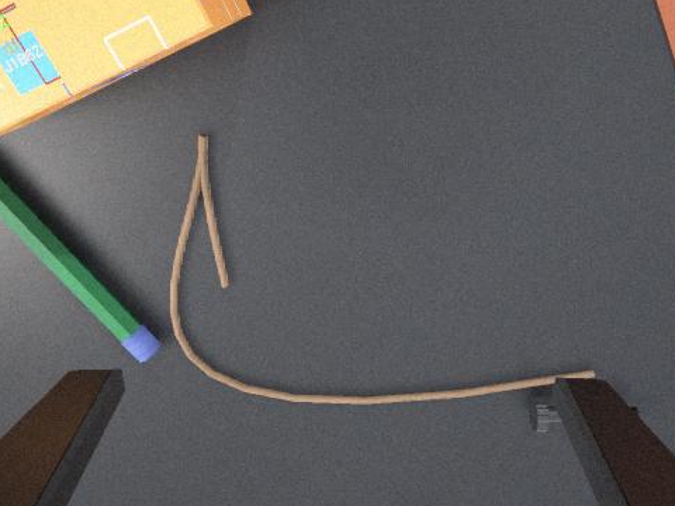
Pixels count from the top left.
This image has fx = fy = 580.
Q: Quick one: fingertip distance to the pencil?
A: 15 centimeters
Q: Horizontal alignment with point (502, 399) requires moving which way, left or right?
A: right
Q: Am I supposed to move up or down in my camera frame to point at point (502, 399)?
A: down
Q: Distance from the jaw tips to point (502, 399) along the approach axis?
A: 10 centimeters
